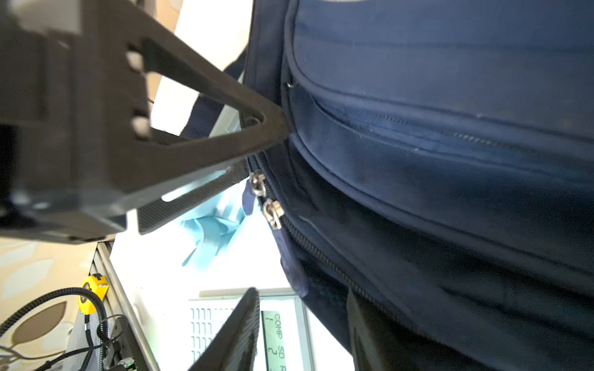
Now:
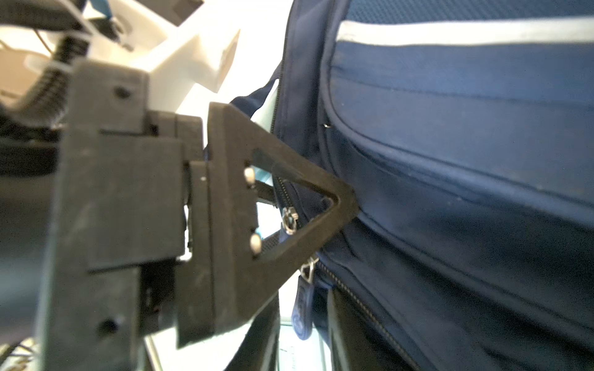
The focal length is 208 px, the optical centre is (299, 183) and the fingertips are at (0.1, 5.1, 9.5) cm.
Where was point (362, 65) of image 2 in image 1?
[324, 21]
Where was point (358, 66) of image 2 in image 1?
[321, 23]
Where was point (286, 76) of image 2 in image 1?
[254, 42]
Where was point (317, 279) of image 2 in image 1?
[293, 241]
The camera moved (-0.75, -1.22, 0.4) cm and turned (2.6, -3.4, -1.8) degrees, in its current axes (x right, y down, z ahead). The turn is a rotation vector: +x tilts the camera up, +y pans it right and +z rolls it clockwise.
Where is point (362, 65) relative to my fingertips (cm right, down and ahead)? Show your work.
In image 1: (324, 21)
Lens distortion: small, but non-square pixels can throw off triangulation
Depth ≈ 9.4 cm
Right of the camera ≈ 2.8 cm
Down from the camera ≈ -5.0 cm
From the fingertips = (right, down, depth) - fingertips = (2.8, -5.0, 9.4) - (0.1, 5.1, 9.5) = (2.7, -10.1, -0.1) cm
Between the fingers? no
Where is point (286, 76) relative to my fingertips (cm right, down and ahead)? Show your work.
In image 1: (254, 42)
Lens distortion: small, but non-square pixels can throw off triangulation
Depth ≈ 13.2 cm
Right of the camera ≈ -0.8 cm
Down from the camera ≈ -6.3 cm
From the fingertips = (right, down, depth) - fingertips = (-0.8, -6.3, 13.2) - (0.1, 5.1, 9.5) = (-0.9, -11.4, 3.7) cm
Between the fingers? no
